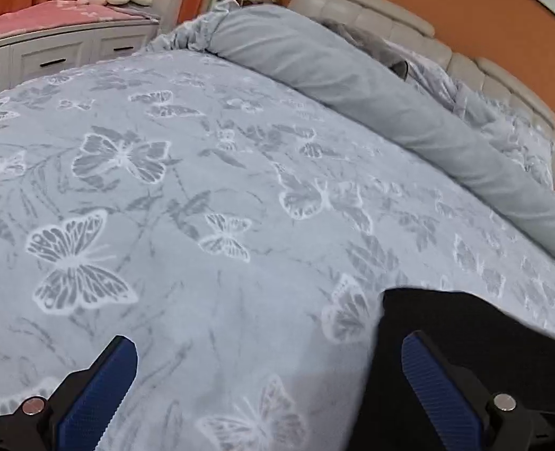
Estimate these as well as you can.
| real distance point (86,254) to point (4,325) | 10 cm |
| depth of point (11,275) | 20 cm |
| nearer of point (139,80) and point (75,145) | Point (75,145) |
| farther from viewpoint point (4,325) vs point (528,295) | Point (528,295) |
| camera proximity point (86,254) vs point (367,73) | Point (86,254) |
